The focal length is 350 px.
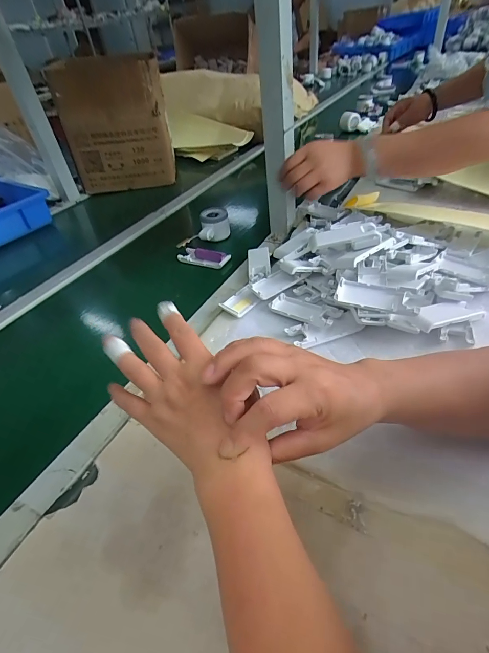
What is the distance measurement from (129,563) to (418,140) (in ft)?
2.178

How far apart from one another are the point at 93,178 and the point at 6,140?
0.239 meters

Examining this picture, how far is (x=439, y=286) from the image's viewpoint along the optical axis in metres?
0.485

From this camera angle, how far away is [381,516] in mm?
309

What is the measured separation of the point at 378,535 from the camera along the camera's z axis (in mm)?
299

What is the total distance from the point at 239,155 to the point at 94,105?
472 millimetres

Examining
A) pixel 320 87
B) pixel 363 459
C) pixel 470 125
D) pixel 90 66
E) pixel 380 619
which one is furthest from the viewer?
pixel 320 87

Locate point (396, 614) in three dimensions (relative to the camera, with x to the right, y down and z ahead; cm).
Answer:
(11.5, 21.8, 25.9)

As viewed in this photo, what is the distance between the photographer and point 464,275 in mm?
515

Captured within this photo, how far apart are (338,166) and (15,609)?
0.663 meters

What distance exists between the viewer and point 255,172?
50.70 inches

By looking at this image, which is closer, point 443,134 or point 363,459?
point 363,459

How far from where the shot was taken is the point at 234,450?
225mm

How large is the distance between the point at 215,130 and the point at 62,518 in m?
1.282

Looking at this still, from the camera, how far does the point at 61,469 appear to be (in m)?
0.374

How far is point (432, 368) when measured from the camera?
31.3cm

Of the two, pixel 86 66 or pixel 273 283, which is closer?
pixel 273 283

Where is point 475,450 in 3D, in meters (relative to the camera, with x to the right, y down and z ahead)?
(0.224, 0.121, 0.338)

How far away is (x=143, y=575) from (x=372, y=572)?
7.50 inches

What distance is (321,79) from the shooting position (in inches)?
85.49

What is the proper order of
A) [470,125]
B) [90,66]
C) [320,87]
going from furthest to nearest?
[320,87]
[90,66]
[470,125]

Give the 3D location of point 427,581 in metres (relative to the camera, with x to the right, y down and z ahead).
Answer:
(0.144, 0.201, 0.271)

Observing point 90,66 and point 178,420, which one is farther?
point 90,66
